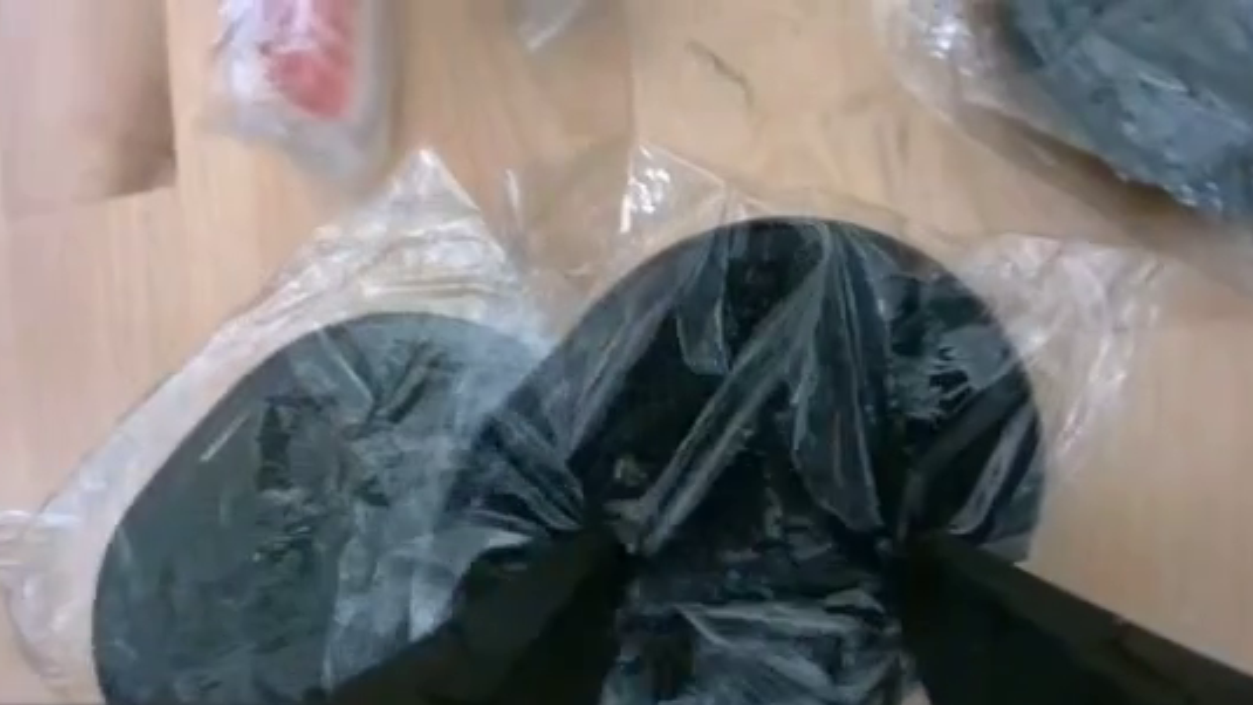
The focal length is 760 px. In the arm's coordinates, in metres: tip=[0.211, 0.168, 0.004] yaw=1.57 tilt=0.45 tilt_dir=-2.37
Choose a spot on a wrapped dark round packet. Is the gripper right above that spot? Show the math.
Wrapped dark round packet: at (745, 507)
Spot straight below the gripper: (755, 552)
Offset right in the picture ≈ -0.001 m
Offset up in the picture ≈ 0.007 m
Picture right, in the arm's axes = (cos(yaw), sin(yaw)) = (cos(1.57), sin(1.57)) = (0.001, 1.000)
Picture up, in the arm's axes = (-sin(yaw), cos(yaw)) = (-1.000, 0.001)
Move = offset right × picture right + offset up × picture up = -0.001 × (0.001, 1.000) + 0.007 × (-1.000, 0.001) = (-0.007, -0.001) m
Target = tip + move = (0.211, 0.168) + (-0.007, -0.001) = (0.204, 0.167) m
Distance to move = √((-0.007)² + (-0.001)²) = 0.007 m
Lined up (within 0.02 m)? 0.007 < 0.02, so yes
